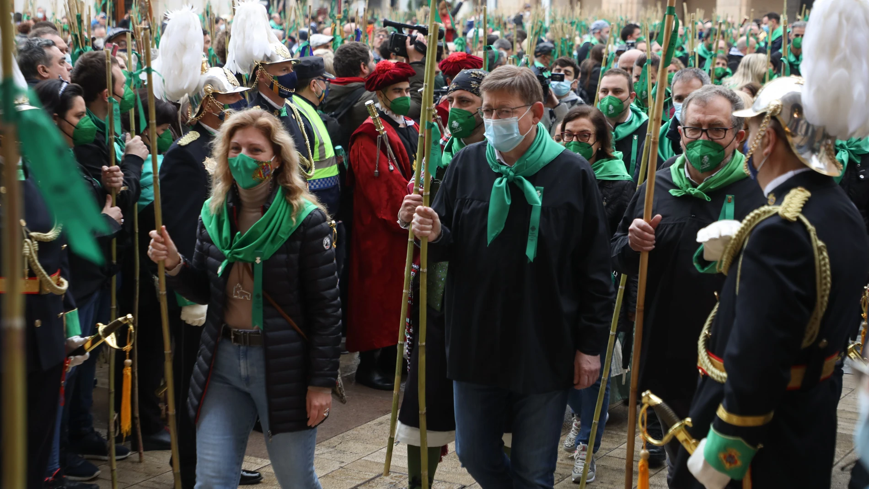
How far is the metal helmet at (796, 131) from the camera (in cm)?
255.7
